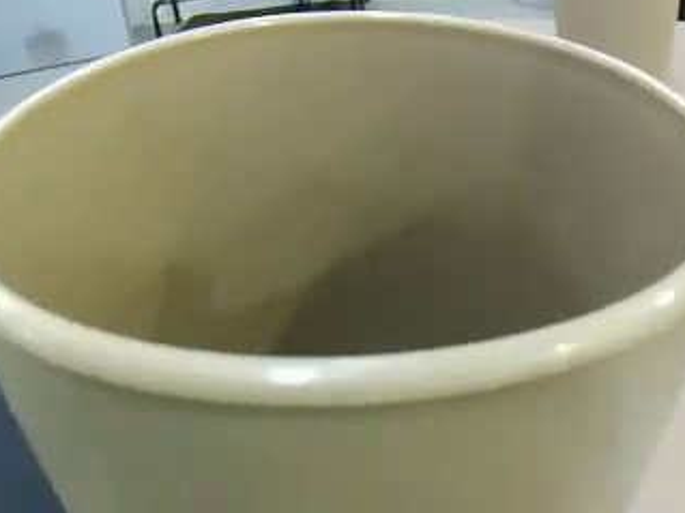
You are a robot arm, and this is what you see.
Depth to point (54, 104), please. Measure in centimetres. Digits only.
9.2
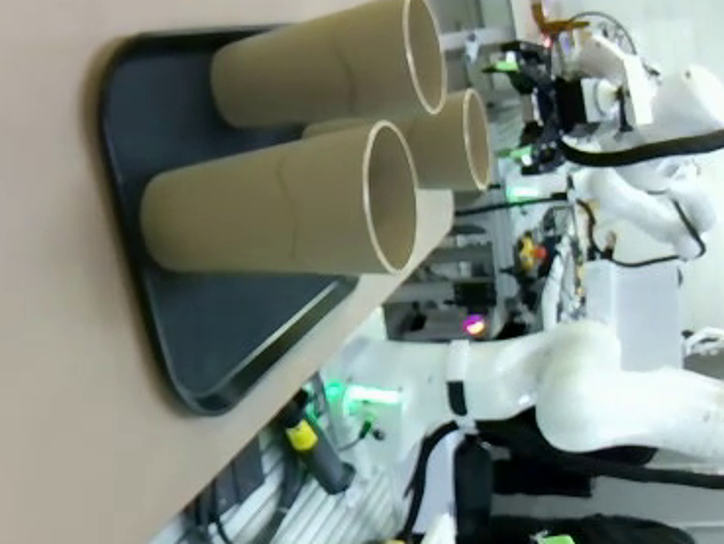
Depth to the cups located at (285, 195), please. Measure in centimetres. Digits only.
38.1
